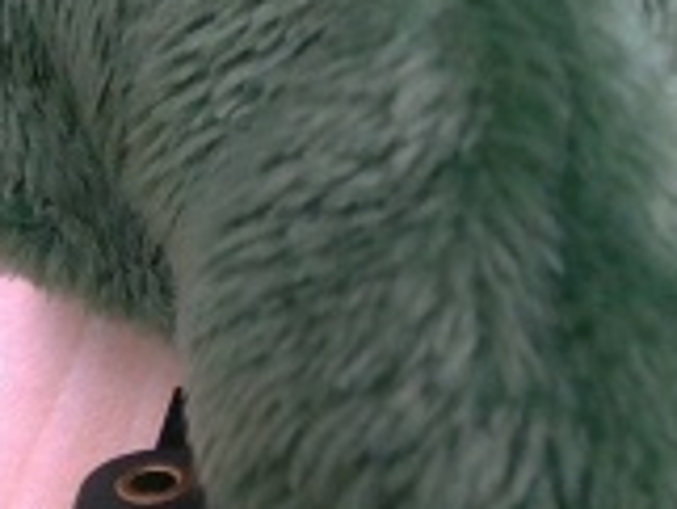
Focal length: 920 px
(1) How far does the camera sit from the surface at 208,296? (Unit: meters)
Solution: About 0.07 meters.
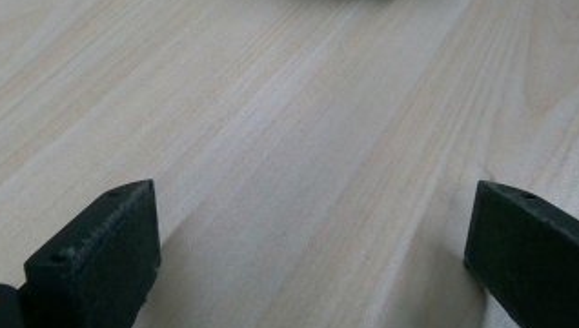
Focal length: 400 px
(2) How far does the camera sit from the surface at 17,197? (Unit: meters)
Solution: About 0.11 meters.
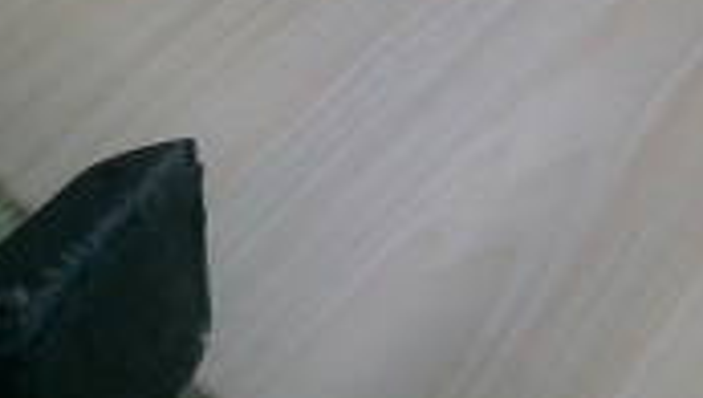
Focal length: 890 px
(3) How far does the camera sit from the surface at 493,95? (Unit: meters)
Solution: About 0.28 meters.
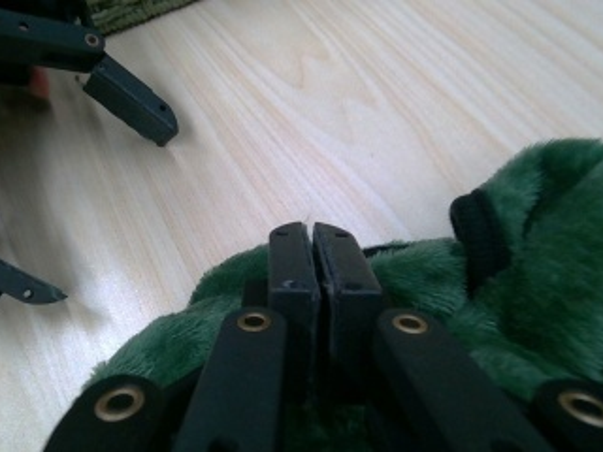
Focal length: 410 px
(4) How far does the camera sit from the surface at 505,189? (Unit: meters)
Solution: About 0.13 meters.
